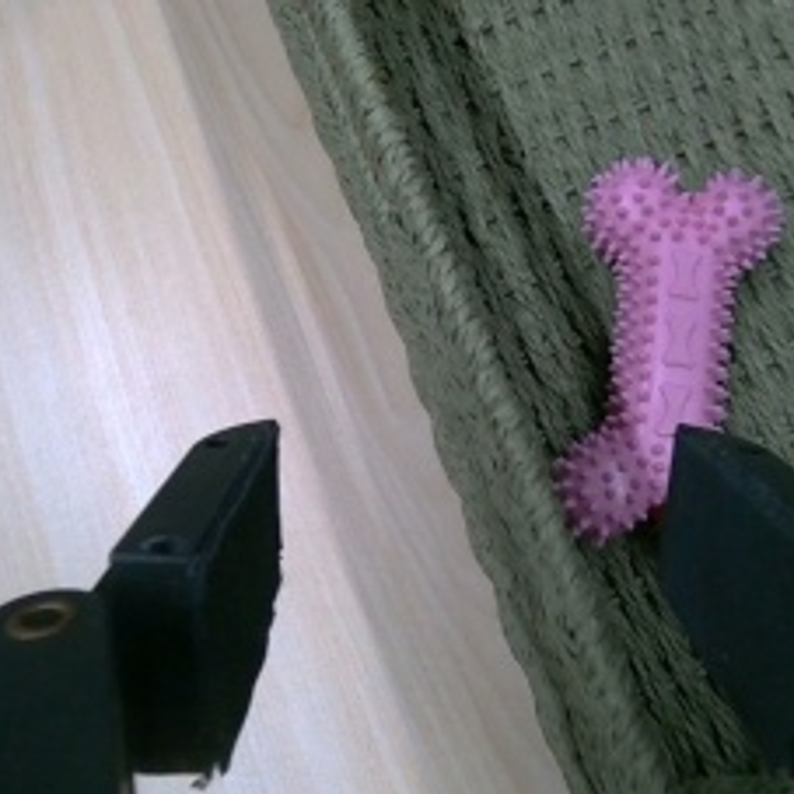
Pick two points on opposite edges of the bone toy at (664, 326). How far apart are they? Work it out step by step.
Physical size ~ 10.1 cm
Edges: (631, 528), (687, 190)
Size in the image = sqrt((687 - 631)**2 + (528 - 190)**2) = 343 px
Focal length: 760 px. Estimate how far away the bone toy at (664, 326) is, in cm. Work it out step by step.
Distance from the camera = focal length * physical size / size in the image = 760 * 10.1 / 343 = 22.4 cm
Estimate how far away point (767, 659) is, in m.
0.079
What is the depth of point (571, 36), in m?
0.272
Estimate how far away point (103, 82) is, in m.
0.287
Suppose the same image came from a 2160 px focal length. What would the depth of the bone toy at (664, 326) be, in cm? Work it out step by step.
Distance from the camera = focal length * physical size / size in the image = 2160 * 10.1 / 343 = 63.6 cm
